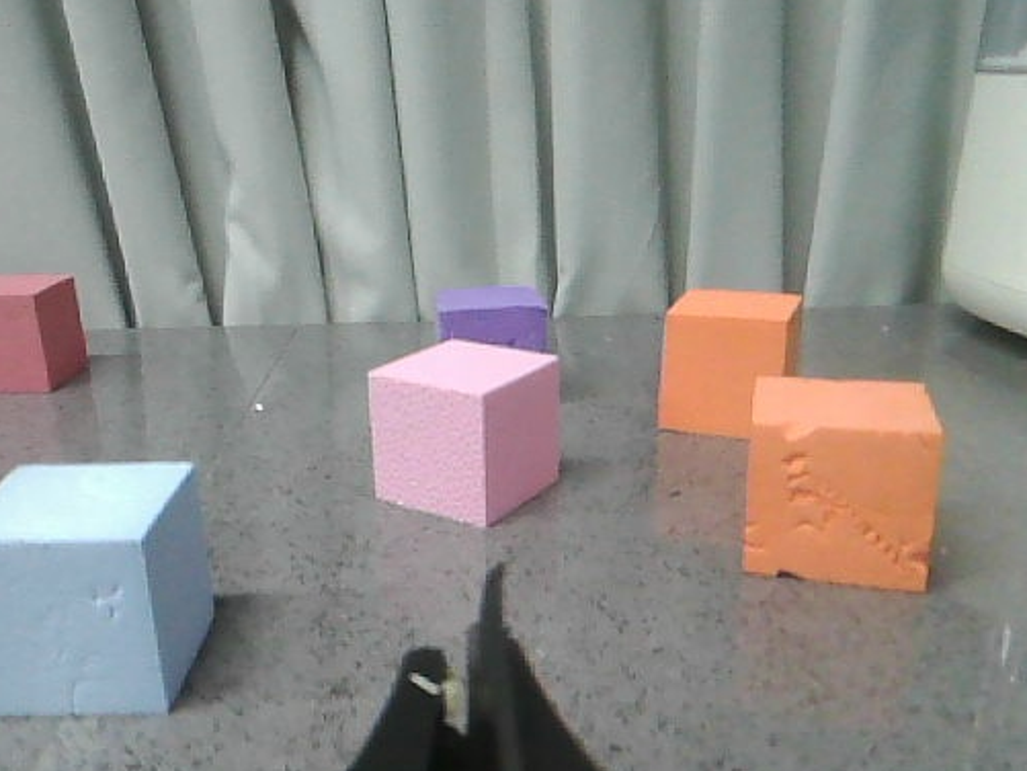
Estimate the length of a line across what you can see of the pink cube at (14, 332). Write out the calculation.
Real span: about 7.5 cm
Edges: (5, 275), (24, 393)
Apparent span = sqrt((24 - 5)^2 + (393 - 275)^2) = 120 px
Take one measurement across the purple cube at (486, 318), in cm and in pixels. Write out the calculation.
Real span: about 5.8 cm
Edges: (439, 318), (546, 318)
Apparent span = 546 - 439 = 107 px
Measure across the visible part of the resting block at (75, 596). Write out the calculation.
Real span: about 8.0 cm
Edges: (73, 466), (78, 712)
Apparent span = sqrt((78 - 73)^2 + (712 - 466)^2) = 246 px
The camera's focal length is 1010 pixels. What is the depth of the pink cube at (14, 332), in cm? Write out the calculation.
Distance = focal length * real span / apparent span = 1010 * 7.5 / 120 = 63.1 cm
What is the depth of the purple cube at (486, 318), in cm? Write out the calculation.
Distance = focal length * real span / apparent span = 1010 * 5.8 / 107 = 54.7 cm
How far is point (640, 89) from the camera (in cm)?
70.4
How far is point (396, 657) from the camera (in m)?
0.334
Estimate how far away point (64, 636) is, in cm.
30.2
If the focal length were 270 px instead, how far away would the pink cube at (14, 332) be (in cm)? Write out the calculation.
Distance = focal length * real span / apparent span = 270 * 7.5 / 120 = 16.9 cm
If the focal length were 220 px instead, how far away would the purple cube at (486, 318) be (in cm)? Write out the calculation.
Distance = focal length * real span / apparent span = 220 * 5.8 / 107 = 11.9 cm
